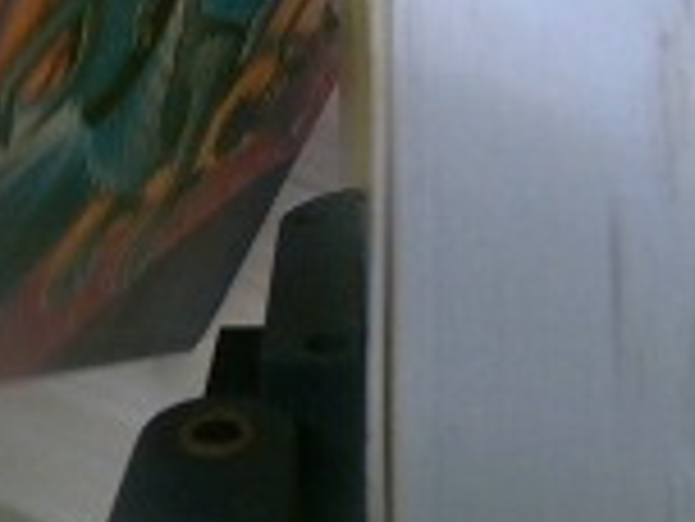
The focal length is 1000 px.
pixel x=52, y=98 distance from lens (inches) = 5.6
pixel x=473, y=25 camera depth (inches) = 2.3
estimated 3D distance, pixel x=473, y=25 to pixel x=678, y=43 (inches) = 0.5
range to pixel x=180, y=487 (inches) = 2.8
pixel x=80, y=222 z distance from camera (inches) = 6.7
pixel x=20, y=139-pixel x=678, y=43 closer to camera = pixel x=678, y=43
